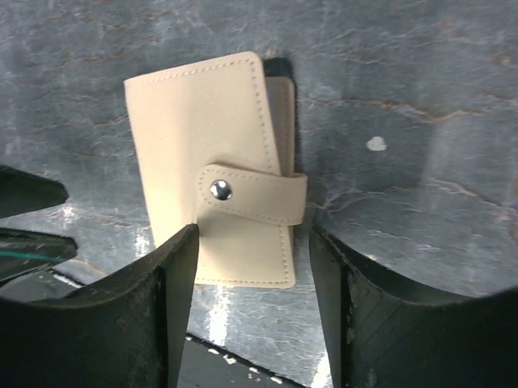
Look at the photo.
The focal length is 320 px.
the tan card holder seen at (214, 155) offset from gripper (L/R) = 0.6 inches to the left
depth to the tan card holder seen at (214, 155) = 5.4 inches
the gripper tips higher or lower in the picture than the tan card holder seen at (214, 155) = lower
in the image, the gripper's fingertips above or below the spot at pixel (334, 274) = above
